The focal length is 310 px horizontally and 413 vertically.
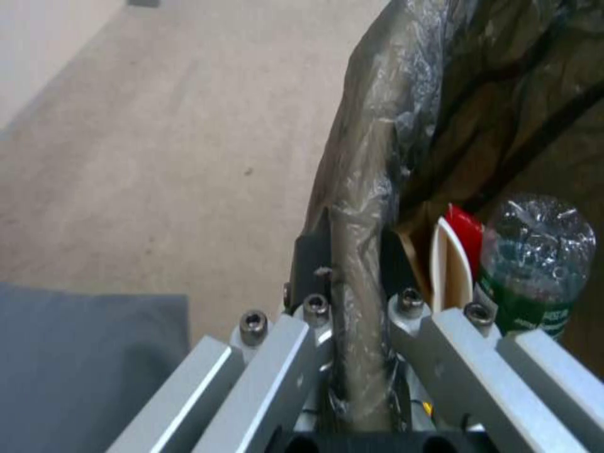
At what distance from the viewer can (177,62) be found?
40.71 inches

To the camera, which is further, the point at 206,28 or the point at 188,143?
the point at 206,28

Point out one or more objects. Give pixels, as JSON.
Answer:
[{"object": "clear plastic bottle", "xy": [535, 264]}]

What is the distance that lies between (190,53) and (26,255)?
67.9 cm

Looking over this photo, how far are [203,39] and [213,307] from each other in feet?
2.780

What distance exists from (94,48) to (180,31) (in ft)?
0.988

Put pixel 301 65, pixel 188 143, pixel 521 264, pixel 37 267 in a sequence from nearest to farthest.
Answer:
pixel 521 264 < pixel 37 267 < pixel 188 143 < pixel 301 65

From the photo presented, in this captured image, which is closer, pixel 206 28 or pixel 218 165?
pixel 218 165

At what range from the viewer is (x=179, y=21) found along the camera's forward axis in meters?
1.196

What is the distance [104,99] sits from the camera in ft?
3.049

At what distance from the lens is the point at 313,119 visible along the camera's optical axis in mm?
872

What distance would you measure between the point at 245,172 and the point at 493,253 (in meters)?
0.632

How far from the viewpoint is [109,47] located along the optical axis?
1.092 meters

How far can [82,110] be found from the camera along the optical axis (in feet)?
2.966

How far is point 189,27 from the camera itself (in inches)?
45.81

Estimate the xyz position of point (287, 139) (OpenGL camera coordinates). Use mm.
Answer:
(-36, 184, -828)

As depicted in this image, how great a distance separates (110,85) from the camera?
969 millimetres

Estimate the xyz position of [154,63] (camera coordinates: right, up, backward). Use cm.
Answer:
(-49.1, 42.2, -103.0)
